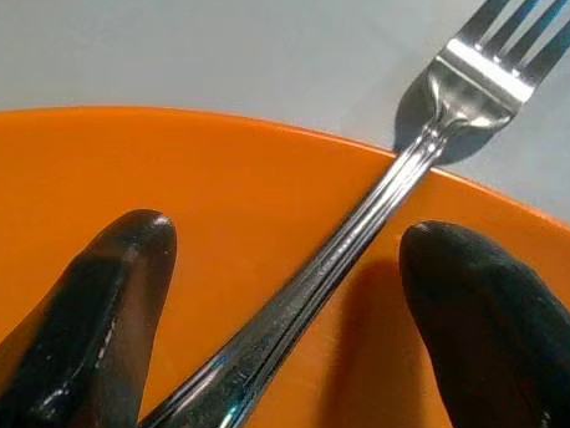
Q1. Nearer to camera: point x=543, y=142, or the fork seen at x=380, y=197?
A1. fork seen at x=380, y=197

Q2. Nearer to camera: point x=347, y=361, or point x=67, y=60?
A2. point x=347, y=361

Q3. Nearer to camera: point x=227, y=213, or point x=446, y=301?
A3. point x=446, y=301

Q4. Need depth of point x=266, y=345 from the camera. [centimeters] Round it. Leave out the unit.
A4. 10

